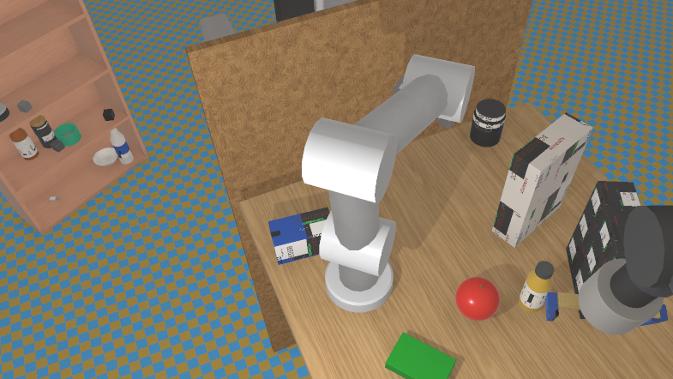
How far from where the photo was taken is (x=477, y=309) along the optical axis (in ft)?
3.31

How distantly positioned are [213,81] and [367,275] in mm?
482

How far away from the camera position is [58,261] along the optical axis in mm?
2327

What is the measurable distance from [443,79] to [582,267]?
1.437 feet

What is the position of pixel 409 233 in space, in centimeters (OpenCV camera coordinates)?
(15.3, 9.3, 119.2)

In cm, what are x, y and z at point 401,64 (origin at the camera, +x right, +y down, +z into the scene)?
(14.9, -28.4, 129.6)

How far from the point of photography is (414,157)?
1.33 metres

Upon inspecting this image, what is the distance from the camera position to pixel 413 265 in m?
1.14

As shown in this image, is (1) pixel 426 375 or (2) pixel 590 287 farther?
(1) pixel 426 375

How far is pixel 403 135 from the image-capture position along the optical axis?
85.7 centimetres

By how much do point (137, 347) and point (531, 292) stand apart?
1.55 meters

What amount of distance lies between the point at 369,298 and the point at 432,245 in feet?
0.65

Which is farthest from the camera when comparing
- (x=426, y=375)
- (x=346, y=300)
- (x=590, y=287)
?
(x=346, y=300)

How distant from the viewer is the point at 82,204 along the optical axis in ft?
8.25

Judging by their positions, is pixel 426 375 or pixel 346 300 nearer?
pixel 426 375

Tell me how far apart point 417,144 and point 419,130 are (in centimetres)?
45.8

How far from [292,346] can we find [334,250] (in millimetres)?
1175

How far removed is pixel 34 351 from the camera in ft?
6.81

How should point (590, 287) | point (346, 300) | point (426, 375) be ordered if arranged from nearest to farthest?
point (590, 287), point (426, 375), point (346, 300)

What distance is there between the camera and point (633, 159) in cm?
256.2

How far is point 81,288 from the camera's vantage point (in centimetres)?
224.0

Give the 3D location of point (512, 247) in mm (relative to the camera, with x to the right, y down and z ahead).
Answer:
(359, 118, 1159)
